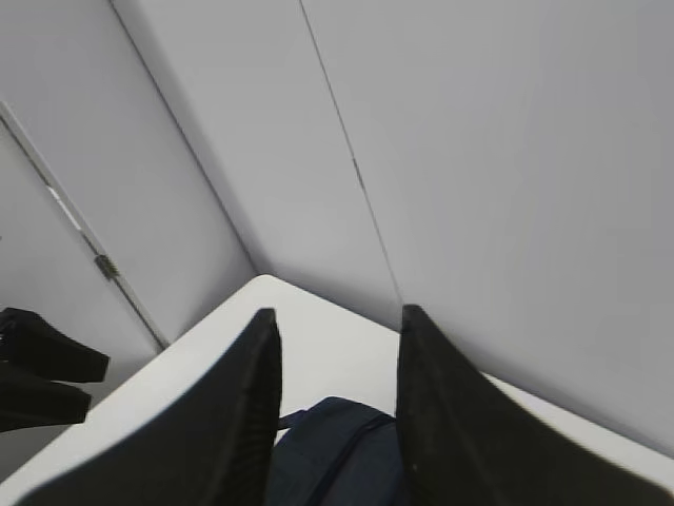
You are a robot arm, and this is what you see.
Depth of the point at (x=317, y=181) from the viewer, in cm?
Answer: roughly 74.7 centimeters
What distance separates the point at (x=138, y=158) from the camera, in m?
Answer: roughly 0.863 meters
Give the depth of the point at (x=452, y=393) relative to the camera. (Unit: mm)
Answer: roughly 82 millimeters
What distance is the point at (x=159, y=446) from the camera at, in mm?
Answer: roughly 68 millimeters
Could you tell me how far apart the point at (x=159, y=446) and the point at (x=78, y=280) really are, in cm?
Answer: roughly 85.4 centimeters
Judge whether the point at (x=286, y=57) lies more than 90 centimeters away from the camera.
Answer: nope
